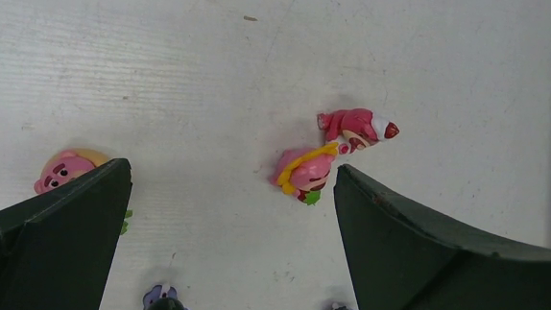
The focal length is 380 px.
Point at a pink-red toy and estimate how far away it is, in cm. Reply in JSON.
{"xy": [362, 127], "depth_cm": 30.5}
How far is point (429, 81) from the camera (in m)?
0.390
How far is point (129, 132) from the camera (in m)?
0.295
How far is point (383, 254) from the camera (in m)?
0.097
